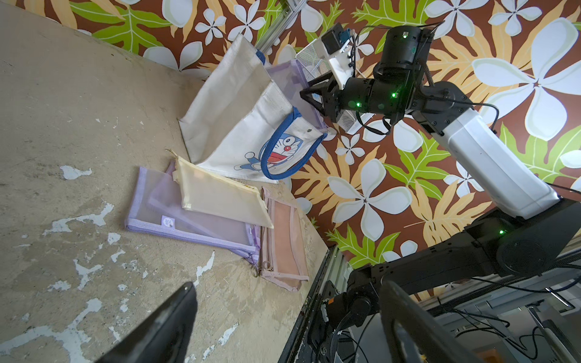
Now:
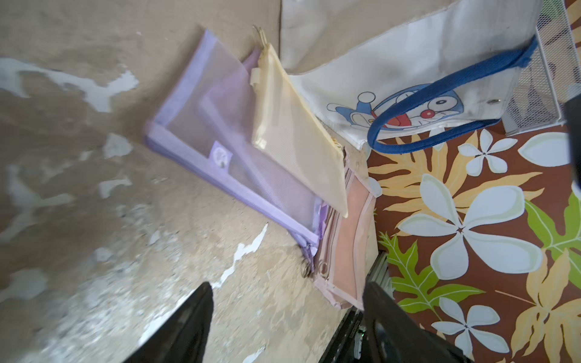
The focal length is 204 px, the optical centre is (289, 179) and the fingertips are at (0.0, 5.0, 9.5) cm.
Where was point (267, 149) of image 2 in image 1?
[193, 207]
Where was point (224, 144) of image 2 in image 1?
[168, 215]
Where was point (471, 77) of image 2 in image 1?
[285, 127]
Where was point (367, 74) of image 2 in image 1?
[240, 145]
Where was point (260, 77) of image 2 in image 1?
[178, 175]
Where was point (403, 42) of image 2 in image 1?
[246, 126]
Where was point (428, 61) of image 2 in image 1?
[264, 127]
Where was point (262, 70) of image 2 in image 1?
[178, 170]
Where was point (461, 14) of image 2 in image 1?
[262, 108]
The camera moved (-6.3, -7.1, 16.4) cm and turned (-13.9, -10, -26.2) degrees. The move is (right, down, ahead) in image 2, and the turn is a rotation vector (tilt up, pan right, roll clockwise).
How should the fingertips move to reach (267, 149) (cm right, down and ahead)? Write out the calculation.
Match in image 1: (193, 207)
Lens distortion: small
Without the rotation = (193, 207) rotated by (13.9, 10, 26.2) degrees = (240, 123)
Disparity in x = 240 − 267 = -27 px
Pixels from centre = 240 − 289 = -49 px
Depth = (focal length × move right − pixels from centre × move ahead) / disparity = (204 × (-6.3) − (-49) × 16.4) / (-27) = (-1285.2 − (-803.6)) / (-27) = -481.6 / (-27) = 17.8 cm
Right of the camera ≈ -1.9 cm
Down from the camera ≈ -2.5 cm
From the fingertips = (right, down, depth) − fingertips = (-1.9, -2.5, 17.8) − (0.0, 5.0, 9.5) = (-1.9, -7.5, 8.3) cm
Would closing now pinch that exact spot? no
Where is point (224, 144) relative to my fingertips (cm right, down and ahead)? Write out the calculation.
Match in image 1: (168, 215)
Lens distortion: small, but non-square pixels can throw off triangulation
Estimated depth ≈ 18.0 cm
Right of the camera ≈ -5.7 cm
Down from the camera ≈ -2.9 cm
From the fingertips = (right, down, depth) − fingertips = (-5.7, -2.9, 18.0) − (0.0, 5.0, 9.5) = (-5.7, -7.9, 8.5) cm
Would closing now pinch that exact spot? no
